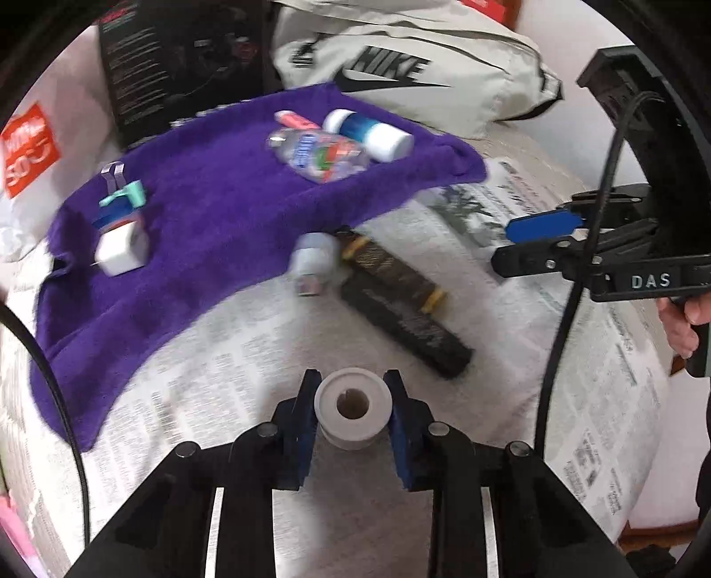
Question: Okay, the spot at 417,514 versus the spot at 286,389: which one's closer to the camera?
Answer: The spot at 417,514.

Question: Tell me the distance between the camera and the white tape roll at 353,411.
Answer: 0.105 m.

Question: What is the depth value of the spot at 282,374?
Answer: 0.131 m.

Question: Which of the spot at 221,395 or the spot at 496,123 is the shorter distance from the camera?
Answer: The spot at 221,395.

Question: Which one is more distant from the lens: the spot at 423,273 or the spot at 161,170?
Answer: The spot at 161,170.

